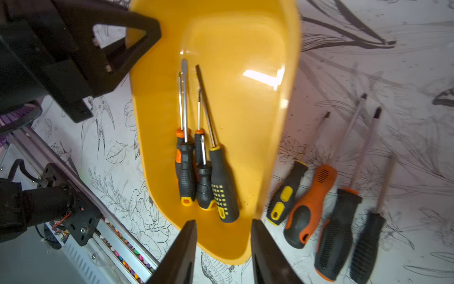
**Starting at the flat-blade screwdriver at (336, 239) in the picture, which direction, left or right, leads horizontally to the black-handled screwdriver at (186, 181)?**
Left

**Camera's view: is rightward or leftward the way to push the flat-blade screwdriver at (336, 239) so it ends up touching the black-handled screwdriver at (186, 181)?**
Leftward

